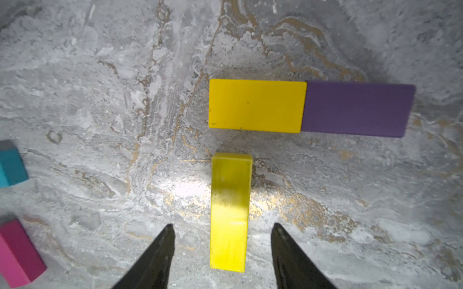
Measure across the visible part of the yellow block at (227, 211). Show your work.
Real span ≈ 2.9 cm
Edges: (210, 211), (249, 213)
Apparent span = √((249 - 210)² + (213 - 211)²) = 39 px
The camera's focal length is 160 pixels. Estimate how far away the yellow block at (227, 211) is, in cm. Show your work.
Depth = focal length · real span / apparent span = 160 · 2.9 / 39 = 11.9 cm
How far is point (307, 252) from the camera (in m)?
0.139
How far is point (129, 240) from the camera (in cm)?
15.4
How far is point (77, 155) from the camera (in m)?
0.143
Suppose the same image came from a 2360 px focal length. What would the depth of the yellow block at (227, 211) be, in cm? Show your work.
Depth = focal length · real span / apparent span = 2360 · 2.9 / 39 = 175.5 cm
